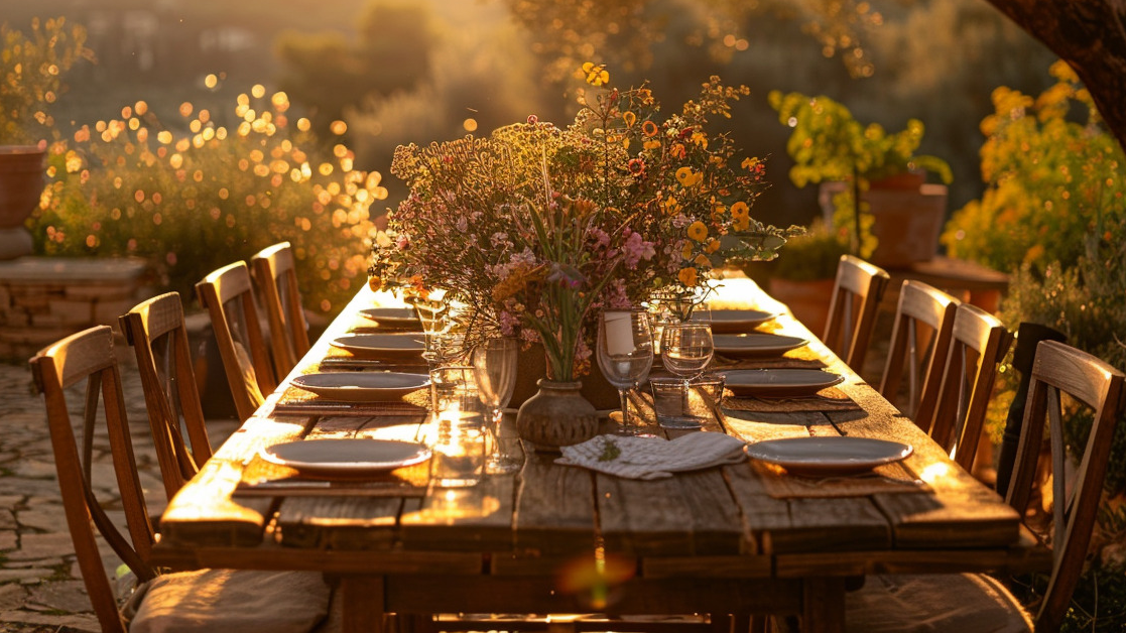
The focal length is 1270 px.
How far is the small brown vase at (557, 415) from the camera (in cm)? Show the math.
Opposite edges: (517, 416), (598, 416)
Physical size ~ 14.2 cm
Size in pixels = 598 - 517 = 81 px
Distance from the camera = focal length * physical size / size in pixels = 1270 * 14.2 / 81 = 222.6 cm
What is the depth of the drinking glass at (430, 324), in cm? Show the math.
Opposite edges: (426, 293), (441, 361)
Physical size ~ 14.4 cm
Size in pixels = sqrt((441 - 426)**2 + (361 - 293)**2) = 70 px
Distance from the camera = focal length * physical size / size in pixels = 1270 * 14.4 / 70 = 261.3 cm
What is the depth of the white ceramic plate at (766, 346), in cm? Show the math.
Opposite edges: (713, 342), (807, 342)
Physical size ~ 23.1 cm
Size in pixels = 807 - 713 = 94 px
Distance from the camera = focal length * physical size / size in pixels = 1270 * 23.1 / 94 = 312.1 cm
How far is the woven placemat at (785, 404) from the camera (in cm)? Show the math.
Opposite edges: (720, 404), (851, 399)
Physical size ~ 26.7 cm
Size in pixels = sqrt((851 - 720)**2 + (404 - 399)**2) = 131 px
Distance from the camera = focal length * physical size / size in pixels = 1270 * 26.7 / 131 = 258.8 cm
